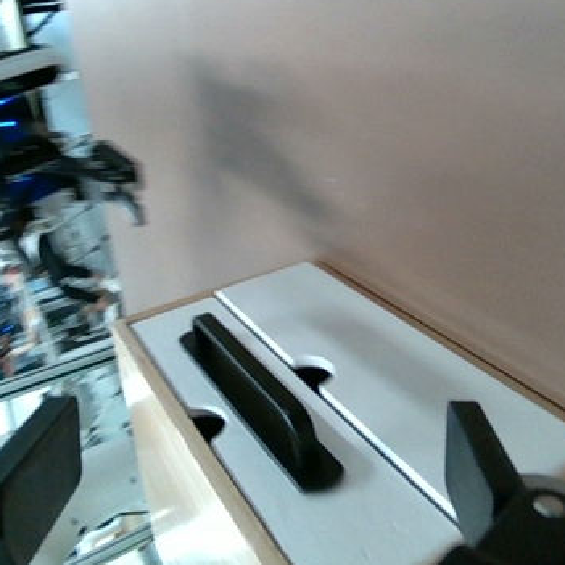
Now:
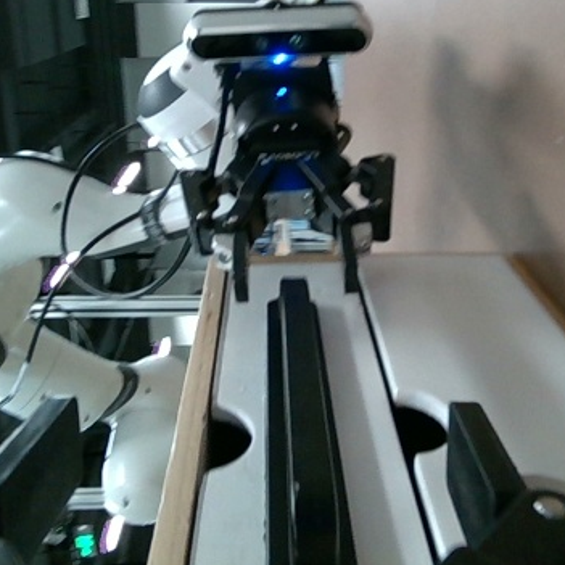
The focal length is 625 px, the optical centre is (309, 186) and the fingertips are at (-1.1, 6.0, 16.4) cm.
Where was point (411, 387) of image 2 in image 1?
[300, 354]
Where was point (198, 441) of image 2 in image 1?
[195, 428]
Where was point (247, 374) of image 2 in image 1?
[194, 384]
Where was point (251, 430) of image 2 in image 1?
[220, 413]
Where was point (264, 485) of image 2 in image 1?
[250, 433]
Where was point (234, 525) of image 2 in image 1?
[246, 457]
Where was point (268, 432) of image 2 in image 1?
[234, 408]
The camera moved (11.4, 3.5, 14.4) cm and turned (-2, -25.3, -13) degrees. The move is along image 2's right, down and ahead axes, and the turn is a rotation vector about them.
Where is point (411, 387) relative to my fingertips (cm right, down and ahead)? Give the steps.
Same point in image 1: (300, 354)
Lens distortion: small
Corrected for the turn = (300, 354) rotated by (2, 25.3, 13) degrees = (549, 370)
Shift in x = 549 - 411 = 138 px
Pixels from centre = 549 - 309 = 240 px
Depth = (focal length * move right - pixels from centre * move ahead) / shift = (625 * 11.4 - 240 * 14.4) / 138 = (7125 - 3456) / 138 = 3669 / 138 = 26.6 cm
Right of the camera = (x - centre x) * depth / focal length = (411 - 309) * 26.6 / 625 = 4.3 cm
Down from the camera = (y - centre y) * depth / focal length = (387 - 186) * 26.6 / 625 = 8.6 cm
From the fingertips = (right, down, depth) - fingertips = (4.3, 8.6, 26.6) - (-1.1, 6.0, 16.4) = (5.4, 2.6, 10.2) cm
Would closing now pinch that exact spot? no
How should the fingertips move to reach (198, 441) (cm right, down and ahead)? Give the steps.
Same point in image 1: (195, 428)
Lens distortion: small
Corrected for the turn = (195, 428) rotated by (2, 25.3, 13) degrees = (424, 403)
Shift in x = 424 - 198 = 226 px
Pixels from centre = 424 - 309 = 115 px
Depth = (focal length * move right - pixels from centre * move ahead) / shift = (625 * 11.4 - 115 * 14.4) / 226 = (7125 - 1656) / 226 = 5469 / 226 = 24.2 cm
Right of the camera = (x - centre x) * depth / focal length = (198 - 309) * 24.2 / 625 = -4.3 cm
Down from the camera = (y - centre y) * depth / focal length = (441 - 186) * 24.2 / 625 = 9.9 cm
From the fingertips = (right, down, depth) - fingertips = (-4.3, 9.9, 24.2) - (-1.1, 6.0, 16.4) = (-3.2, 3.9, 7.8) cm
Would closing now pinch that exact spot? no
